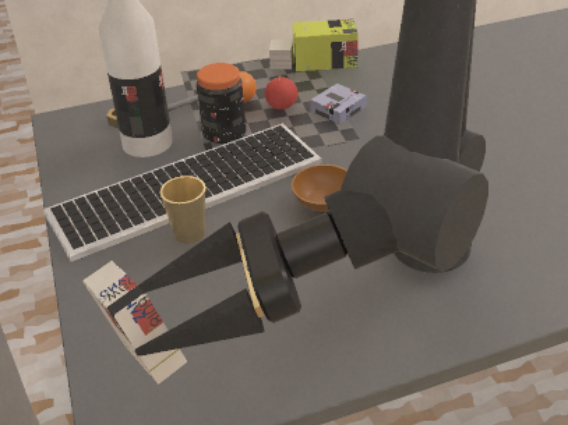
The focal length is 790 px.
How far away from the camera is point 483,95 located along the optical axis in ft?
4.856

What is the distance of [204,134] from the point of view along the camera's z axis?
1.398 meters

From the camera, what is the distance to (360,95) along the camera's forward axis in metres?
1.451

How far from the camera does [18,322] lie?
2.325 m

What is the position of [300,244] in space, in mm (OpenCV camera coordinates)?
(14, 26, 663)

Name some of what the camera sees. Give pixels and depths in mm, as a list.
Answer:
- bowl (317, 184): 1278 mm
- bottle (134, 71): 1270 mm
- keyboard (141, 199): 1257 mm
- box (325, 45): 1548 mm

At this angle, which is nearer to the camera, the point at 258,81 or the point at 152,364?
the point at 152,364

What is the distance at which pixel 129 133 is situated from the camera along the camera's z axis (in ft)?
4.429

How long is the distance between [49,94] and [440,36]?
4.372 feet

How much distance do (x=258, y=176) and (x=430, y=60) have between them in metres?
0.621

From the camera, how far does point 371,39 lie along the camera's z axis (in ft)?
6.668

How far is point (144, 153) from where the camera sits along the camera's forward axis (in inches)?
54.05

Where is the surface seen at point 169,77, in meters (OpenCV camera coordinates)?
(-0.278, -0.329, 1.915)

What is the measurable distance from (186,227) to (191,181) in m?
0.070

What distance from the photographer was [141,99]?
130.5 cm

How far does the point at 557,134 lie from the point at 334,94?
16.08 inches

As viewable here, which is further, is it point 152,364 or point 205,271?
point 205,271
